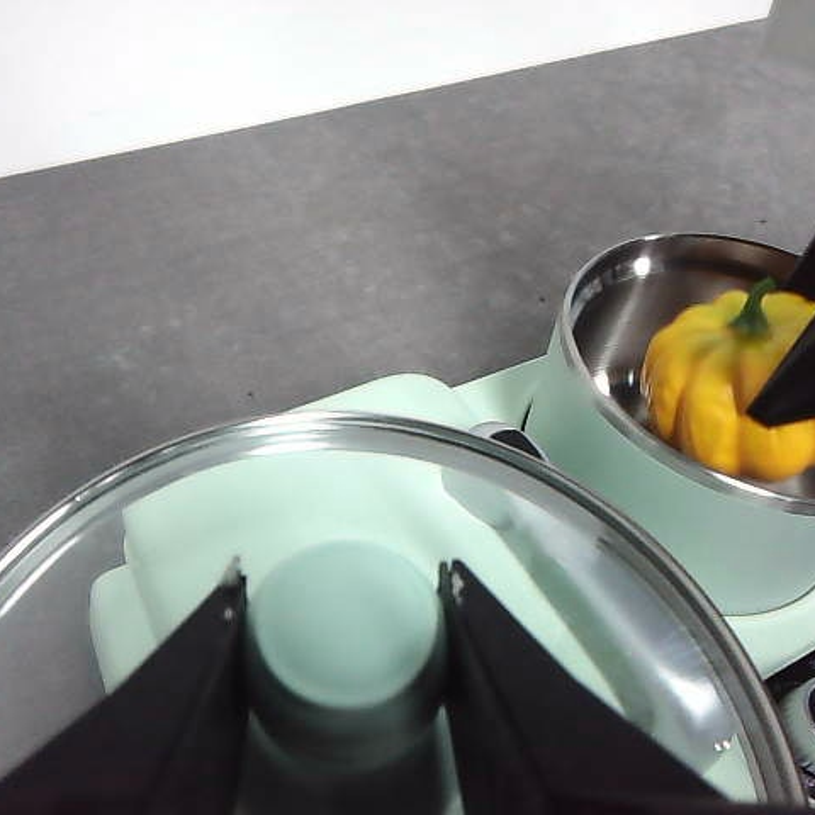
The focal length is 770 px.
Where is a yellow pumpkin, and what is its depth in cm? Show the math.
Position in the image: (708, 364)
Edges: (710, 302), (781, 477)
Apparent span = sqrt((781 - 710)**2 + (477 - 302)**2) = 189 px
Real span ~ 8.0 cm
Distance = focal length * real span / apparent span = 770 * 8.0 / 189 = 32.6 cm
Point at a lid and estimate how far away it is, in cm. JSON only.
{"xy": [304, 500], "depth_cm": 18.3}
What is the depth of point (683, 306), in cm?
37.5
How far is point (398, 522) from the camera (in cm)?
18.2
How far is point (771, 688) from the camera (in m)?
0.307
